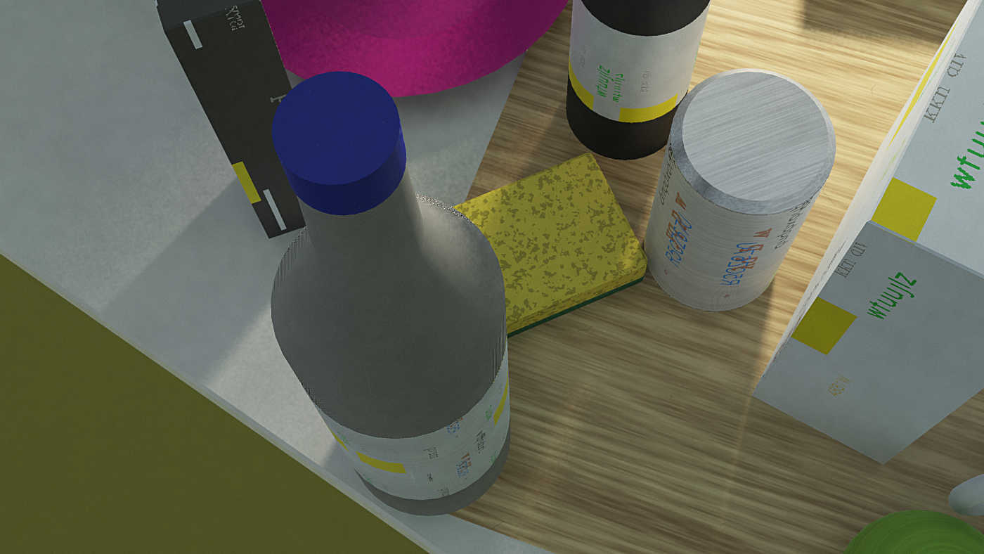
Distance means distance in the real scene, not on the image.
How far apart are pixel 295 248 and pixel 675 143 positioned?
0.596ft

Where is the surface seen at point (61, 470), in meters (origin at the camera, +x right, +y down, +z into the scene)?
(-0.536, 0.241, 1.483)

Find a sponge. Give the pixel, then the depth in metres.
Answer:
(557, 241), 0.566 metres

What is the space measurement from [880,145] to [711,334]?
0.448 feet

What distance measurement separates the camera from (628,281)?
1.880 feet

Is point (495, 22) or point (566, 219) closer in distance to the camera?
point (566, 219)

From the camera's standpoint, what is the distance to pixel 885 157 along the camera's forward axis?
47.7 cm

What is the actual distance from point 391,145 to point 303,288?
8.8 centimetres

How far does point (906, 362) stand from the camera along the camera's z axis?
443 millimetres

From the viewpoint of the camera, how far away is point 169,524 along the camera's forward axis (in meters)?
1.455

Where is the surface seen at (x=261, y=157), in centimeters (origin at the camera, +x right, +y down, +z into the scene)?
(-10.1, -5.3, 52.3)

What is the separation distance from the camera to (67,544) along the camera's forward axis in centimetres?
144.9

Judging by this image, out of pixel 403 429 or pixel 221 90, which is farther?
pixel 221 90

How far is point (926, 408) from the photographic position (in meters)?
0.469

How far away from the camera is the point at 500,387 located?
0.434 metres

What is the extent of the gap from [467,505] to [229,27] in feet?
0.788

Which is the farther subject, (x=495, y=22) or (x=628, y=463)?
(x=495, y=22)

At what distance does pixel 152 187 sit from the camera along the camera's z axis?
23.99 inches
